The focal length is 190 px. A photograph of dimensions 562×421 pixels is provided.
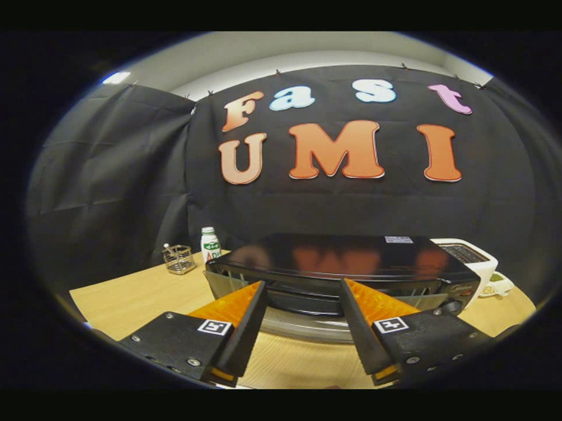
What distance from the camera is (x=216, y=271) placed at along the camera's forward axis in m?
0.264

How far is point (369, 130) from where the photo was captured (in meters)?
0.608

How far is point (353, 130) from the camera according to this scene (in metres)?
0.635

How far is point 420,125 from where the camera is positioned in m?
0.508

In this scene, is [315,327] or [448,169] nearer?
[315,327]

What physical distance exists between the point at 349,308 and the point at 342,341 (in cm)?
20.2

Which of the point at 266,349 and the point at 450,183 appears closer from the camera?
the point at 266,349

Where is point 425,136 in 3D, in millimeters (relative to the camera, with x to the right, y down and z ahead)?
(542, -339, 510)

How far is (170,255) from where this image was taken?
0.619 metres

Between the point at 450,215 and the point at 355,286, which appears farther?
the point at 450,215

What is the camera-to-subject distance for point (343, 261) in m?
0.259

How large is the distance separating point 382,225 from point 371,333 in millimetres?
686

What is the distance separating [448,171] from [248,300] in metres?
0.801

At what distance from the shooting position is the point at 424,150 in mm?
526

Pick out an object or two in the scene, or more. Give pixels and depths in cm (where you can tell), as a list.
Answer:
- wooden table [140,298]
- pale silver band [304,328]
- small white dish [496,285]
- white bottle [210,242]: 60.7 cm
- white toaster [468,254]
- small wire basket [179,259]

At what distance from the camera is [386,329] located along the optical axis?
0.059 meters

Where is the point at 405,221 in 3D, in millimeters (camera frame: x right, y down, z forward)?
(474, 49, 609)
